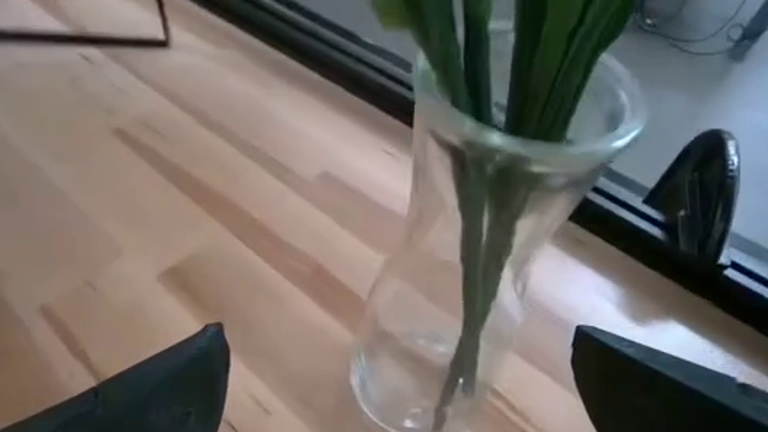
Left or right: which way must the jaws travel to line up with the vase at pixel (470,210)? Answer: right
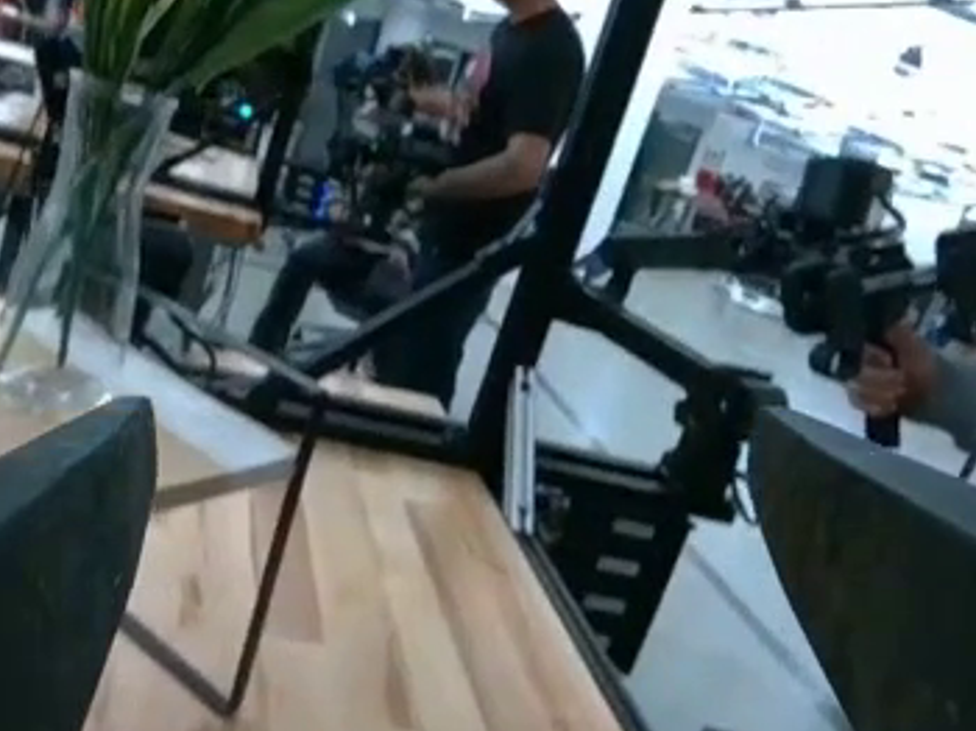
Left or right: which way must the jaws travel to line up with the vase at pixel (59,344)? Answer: left
